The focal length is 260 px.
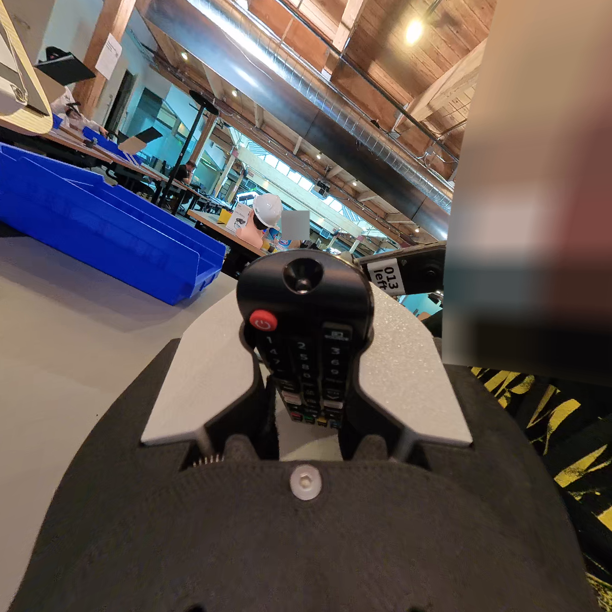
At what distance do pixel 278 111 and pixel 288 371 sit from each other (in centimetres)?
472.0

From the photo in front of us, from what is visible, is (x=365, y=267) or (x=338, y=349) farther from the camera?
(x=365, y=267)

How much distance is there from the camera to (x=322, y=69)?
352.7 centimetres

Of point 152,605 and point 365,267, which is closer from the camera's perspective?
point 152,605

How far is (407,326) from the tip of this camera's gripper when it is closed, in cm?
6.4

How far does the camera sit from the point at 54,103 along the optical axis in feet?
6.946

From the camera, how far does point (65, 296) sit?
11.88 inches

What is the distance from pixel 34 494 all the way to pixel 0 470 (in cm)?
2.4

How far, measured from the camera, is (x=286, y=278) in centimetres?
8.0

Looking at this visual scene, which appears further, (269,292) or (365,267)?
(365,267)

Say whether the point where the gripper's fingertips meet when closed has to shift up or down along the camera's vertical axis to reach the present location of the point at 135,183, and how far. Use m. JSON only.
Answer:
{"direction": "up", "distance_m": 1.685}

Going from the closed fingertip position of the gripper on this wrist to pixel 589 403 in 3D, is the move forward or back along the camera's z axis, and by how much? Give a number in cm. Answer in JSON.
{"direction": "forward", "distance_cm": 10.4}

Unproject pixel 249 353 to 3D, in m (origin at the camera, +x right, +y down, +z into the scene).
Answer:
(-0.019, 0.015, 0.083)

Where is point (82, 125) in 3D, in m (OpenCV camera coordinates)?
(-2.106, -1.702, 2.415)

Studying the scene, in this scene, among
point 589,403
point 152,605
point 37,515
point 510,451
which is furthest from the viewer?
point 589,403

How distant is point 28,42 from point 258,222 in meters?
6.217

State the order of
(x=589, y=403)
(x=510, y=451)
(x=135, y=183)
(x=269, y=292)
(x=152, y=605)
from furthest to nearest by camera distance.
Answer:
(x=135, y=183)
(x=589, y=403)
(x=269, y=292)
(x=510, y=451)
(x=152, y=605)

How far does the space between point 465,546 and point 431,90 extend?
4271 mm

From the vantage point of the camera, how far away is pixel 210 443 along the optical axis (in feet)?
0.210

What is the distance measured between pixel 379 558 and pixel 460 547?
0.044 feet

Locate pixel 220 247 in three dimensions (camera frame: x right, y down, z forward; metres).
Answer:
(-0.197, -0.136, 0.592)

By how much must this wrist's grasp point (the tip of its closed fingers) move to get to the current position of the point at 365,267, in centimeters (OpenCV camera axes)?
(6.0, -2.9, 11.7)

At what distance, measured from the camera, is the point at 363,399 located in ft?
0.229

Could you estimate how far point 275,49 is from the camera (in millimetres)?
3062

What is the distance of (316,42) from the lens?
334.2 centimetres

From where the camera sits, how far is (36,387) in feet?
0.639

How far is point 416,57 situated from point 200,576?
428.7cm
